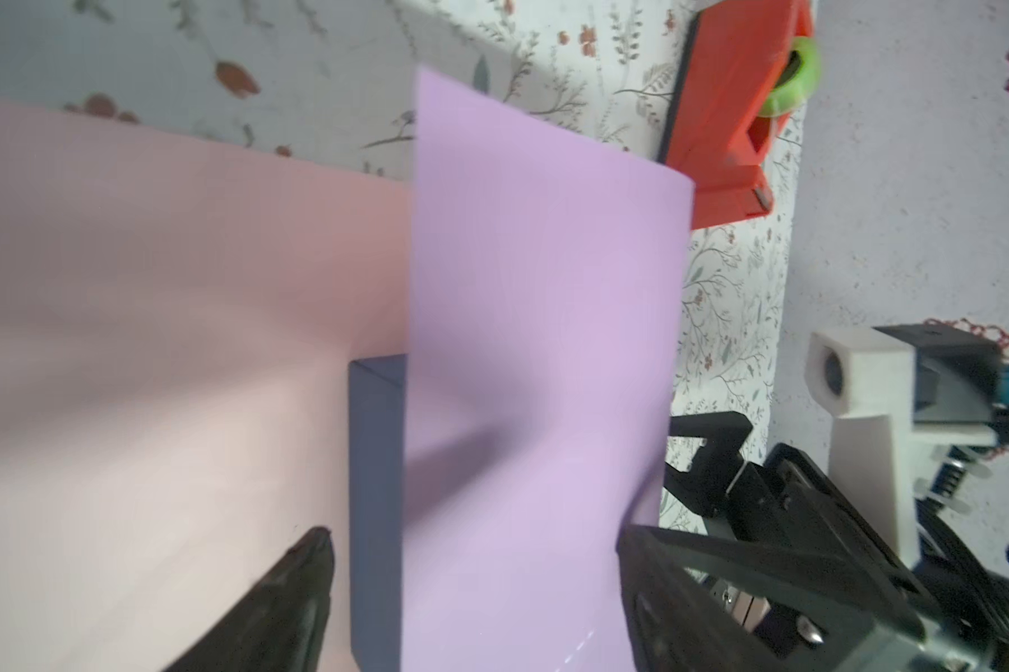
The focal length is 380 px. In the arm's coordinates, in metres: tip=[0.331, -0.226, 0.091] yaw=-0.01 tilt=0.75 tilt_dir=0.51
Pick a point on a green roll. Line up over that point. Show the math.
Green roll: pixel (788, 87)
Spot straight below the gripper: (459, 521)
Gap right in the picture ≈ 0.273 m
Gap up in the picture ≈ 0.183 m
Picture right, in the arm's axes = (cos(yaw), sin(yaw)) = (cos(-0.01), sin(-0.01)) = (1.000, -0.010)
Picture up, in the arm's axes = (-sin(yaw), cos(yaw)) = (0.010, 1.000)
Move = gap right × picture right + gap up × picture up = 0.273 × (1.000, -0.010) + 0.183 × (0.010, 1.000) = (0.275, 0.180) m
Goal = tip + move = (0.331, -0.226) + (0.275, 0.180) = (0.606, -0.046) m
Length of the move = √(0.275² + 0.180²) = 0.329 m
Lined up before the move (within 0.02 m)? 0.329 ≥ 0.02, so no
